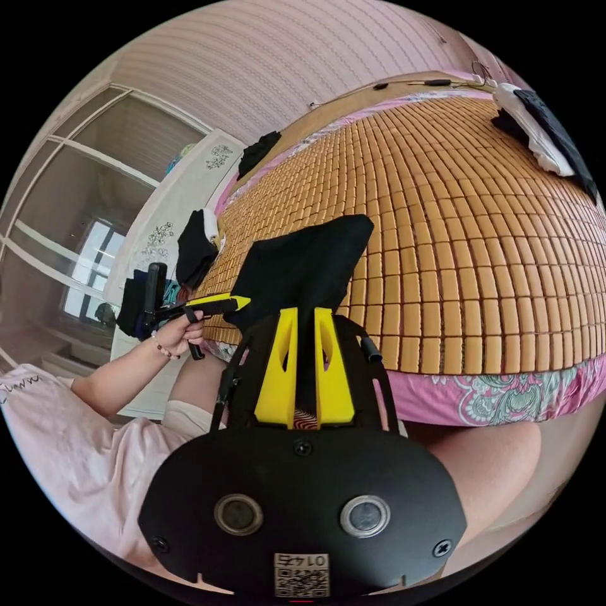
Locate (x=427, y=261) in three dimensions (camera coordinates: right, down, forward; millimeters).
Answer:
(176, -68, 214)

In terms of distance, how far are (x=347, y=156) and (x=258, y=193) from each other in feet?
1.661

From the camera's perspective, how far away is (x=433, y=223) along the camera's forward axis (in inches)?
8.53

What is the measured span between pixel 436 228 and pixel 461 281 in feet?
0.308

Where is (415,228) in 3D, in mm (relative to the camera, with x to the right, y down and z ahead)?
(180, -131, 236)

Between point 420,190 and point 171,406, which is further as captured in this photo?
point 171,406

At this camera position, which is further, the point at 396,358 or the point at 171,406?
the point at 171,406

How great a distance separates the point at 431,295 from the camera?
20.1 cm

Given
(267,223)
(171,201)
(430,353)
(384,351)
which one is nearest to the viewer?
(430,353)

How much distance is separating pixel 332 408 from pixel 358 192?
0.433m

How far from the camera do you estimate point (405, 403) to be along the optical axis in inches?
7.84

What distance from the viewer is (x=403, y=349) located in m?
0.208

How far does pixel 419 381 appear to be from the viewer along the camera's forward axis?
7.38 inches

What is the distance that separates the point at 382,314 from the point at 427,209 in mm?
198

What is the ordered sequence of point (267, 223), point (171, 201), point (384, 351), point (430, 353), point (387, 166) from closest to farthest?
1. point (430, 353)
2. point (384, 351)
3. point (387, 166)
4. point (267, 223)
5. point (171, 201)

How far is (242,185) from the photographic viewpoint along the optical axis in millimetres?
1098

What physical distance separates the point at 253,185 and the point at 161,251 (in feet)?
2.731

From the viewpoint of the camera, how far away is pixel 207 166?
1.195m

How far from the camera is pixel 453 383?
0.159 meters

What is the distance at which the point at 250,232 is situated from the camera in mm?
629

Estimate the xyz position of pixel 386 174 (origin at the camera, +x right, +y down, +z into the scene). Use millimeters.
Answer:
(185, -305, 308)

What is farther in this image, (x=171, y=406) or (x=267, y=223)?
(x=267, y=223)

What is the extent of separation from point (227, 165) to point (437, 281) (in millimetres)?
2021
